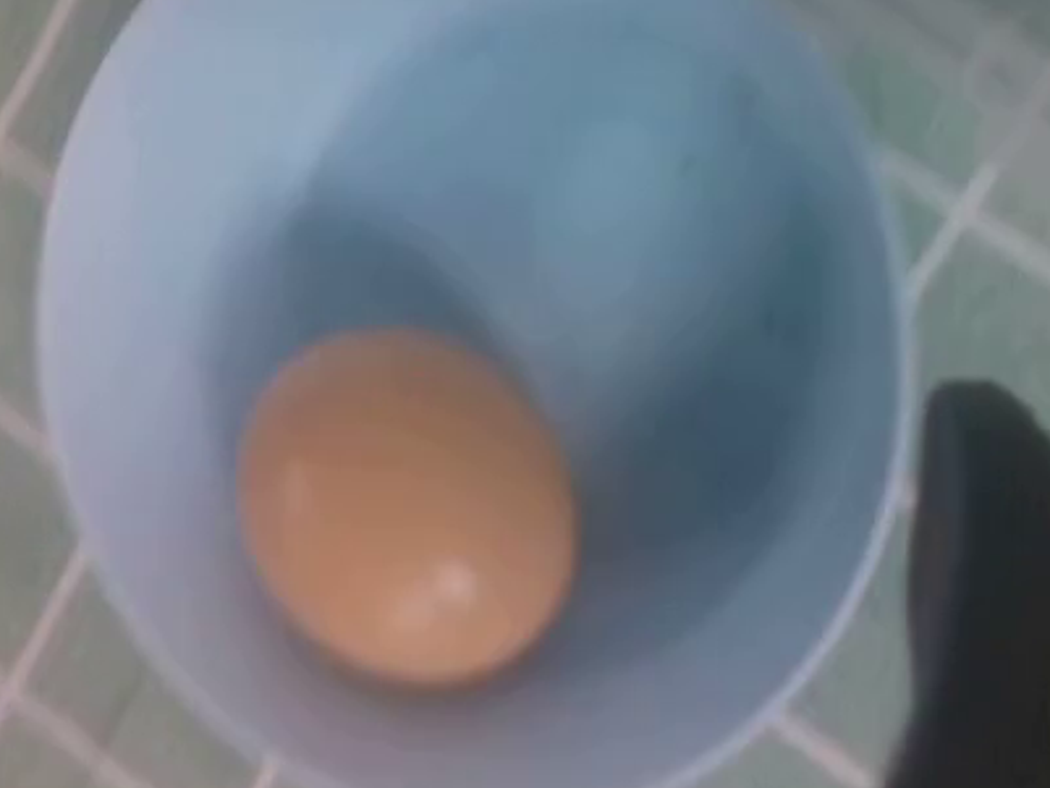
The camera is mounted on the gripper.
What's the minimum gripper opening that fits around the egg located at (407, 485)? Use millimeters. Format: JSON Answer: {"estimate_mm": 47}
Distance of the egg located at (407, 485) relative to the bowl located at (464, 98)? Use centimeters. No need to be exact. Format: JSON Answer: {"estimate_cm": 7}
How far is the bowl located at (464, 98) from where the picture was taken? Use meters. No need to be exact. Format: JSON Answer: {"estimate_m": 0.25}
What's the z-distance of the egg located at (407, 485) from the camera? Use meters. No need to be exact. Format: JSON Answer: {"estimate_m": 0.22}
